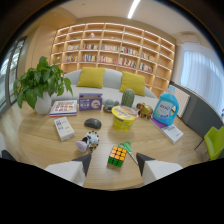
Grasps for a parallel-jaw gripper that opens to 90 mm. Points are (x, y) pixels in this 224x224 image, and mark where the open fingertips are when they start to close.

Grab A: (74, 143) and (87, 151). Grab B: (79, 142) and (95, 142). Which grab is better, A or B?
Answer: A

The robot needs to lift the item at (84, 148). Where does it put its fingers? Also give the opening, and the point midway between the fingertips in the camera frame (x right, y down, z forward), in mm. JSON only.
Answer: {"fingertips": [[78, 139], [93, 150]], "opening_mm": 82, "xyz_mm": [-102, 124, 308]}

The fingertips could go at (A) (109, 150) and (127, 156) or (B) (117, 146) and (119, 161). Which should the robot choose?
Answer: A

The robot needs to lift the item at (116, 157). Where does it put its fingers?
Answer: [[107, 153], [126, 160]]

